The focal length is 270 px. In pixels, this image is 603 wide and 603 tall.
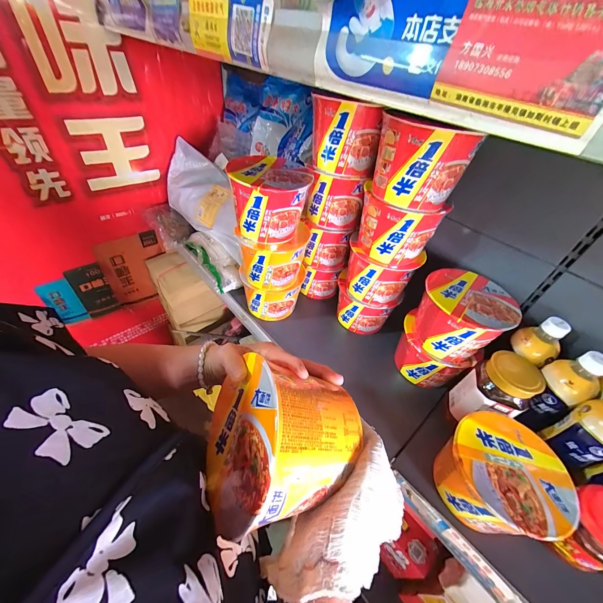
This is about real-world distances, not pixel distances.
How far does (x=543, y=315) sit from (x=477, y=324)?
14.5cm

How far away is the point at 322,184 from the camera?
0.489 meters

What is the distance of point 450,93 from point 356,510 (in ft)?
0.987

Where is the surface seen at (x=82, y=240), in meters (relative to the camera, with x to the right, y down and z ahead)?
(-0.611, -0.170, 0.753)

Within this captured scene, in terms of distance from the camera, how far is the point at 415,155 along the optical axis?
13.39 inches

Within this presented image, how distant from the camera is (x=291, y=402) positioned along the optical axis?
0.215 meters

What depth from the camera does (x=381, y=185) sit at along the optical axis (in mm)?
400

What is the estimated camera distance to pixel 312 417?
0.221 m

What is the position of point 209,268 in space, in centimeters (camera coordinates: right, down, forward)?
(-24.6, -8.8, 72.0)

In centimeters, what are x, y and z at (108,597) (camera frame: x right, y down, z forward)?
(-9.4, 14.4, 13.1)

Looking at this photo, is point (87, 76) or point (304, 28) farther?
point (87, 76)

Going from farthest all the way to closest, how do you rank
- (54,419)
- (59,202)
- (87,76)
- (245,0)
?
(59,202)
(87,76)
(245,0)
(54,419)

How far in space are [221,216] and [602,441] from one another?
73.7cm

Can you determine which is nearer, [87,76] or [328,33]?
[328,33]

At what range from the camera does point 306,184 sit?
0.427m

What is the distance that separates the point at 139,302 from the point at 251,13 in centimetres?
95.0

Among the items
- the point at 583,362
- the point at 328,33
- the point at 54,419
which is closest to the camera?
the point at 54,419

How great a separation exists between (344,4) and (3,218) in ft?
2.703

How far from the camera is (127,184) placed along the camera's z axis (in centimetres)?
76.6

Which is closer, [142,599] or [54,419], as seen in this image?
[142,599]

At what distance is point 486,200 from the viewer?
1.360 ft

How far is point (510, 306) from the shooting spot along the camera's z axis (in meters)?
0.425

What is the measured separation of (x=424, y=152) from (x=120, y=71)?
712mm
